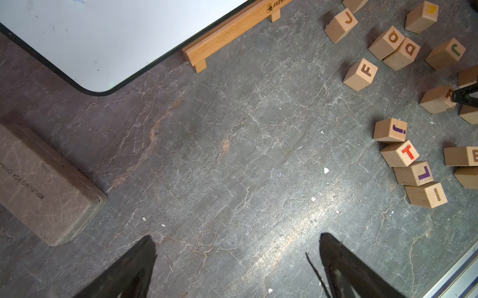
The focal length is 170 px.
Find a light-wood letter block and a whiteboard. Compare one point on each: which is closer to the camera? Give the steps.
Light-wood letter block: pixel (344, 22), depth: about 27.0 cm
Whiteboard: pixel (100, 39), depth: about 17.0 cm
Depths: 17.0 < 27.0
Closer: whiteboard
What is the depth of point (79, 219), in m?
0.208
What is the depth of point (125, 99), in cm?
25.9
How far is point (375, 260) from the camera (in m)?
0.265
